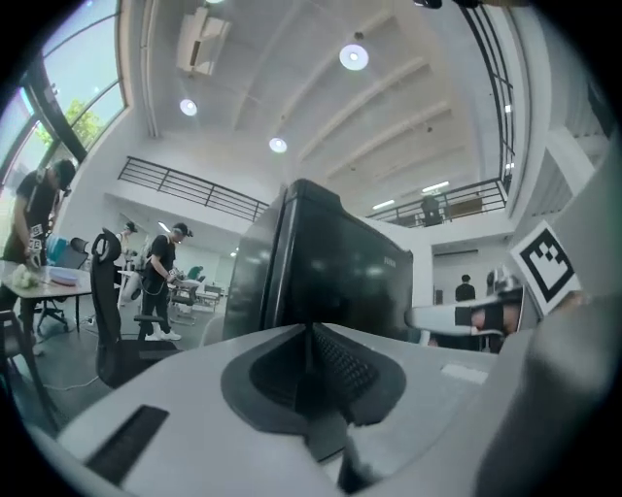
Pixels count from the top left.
The 3D distance between the mezzanine railing at (193, 193) and the surface at (432, 219) comes to 6.80 meters.
The depth at the surface at (420, 140) is 3.69 meters.
Looking through the camera, the surface at (433, 247) is about 3.12 meters away.
The actual distance between the surface at (432, 229) and the surface at (350, 139) is close to 4.18 meters.
The vector from the surface at (433, 247) to the surface at (355, 128) has a length of 4.55 meters.
The z-distance from the camera to the mezzanine railing at (193, 193) is 3.49 meters.
Between the surface at (355, 128) and the surface at (294, 241), the one lying at greater depth is the surface at (355, 128).
